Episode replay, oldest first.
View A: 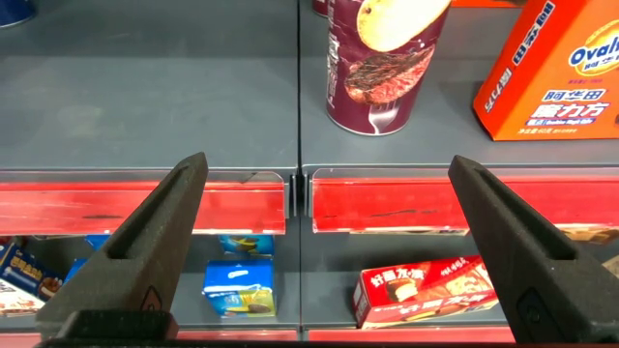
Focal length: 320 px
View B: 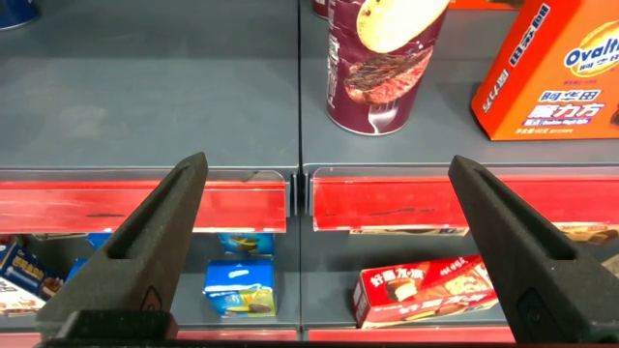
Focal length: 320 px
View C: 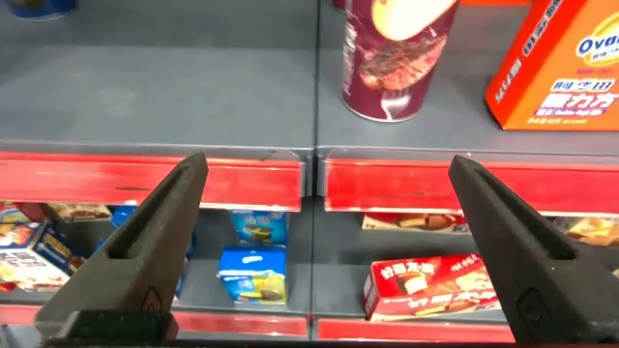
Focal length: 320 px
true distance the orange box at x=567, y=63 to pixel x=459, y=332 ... 48.2 cm
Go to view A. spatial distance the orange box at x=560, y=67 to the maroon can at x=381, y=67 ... 10.4 cm
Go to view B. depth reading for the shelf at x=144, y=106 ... 25.8 cm
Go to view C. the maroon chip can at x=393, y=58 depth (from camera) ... 20.7 cm
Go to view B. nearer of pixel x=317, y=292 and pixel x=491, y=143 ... pixel x=491, y=143
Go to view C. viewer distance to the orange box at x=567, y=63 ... 19.4 cm
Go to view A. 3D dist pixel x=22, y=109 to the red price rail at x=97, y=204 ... 11.6 cm
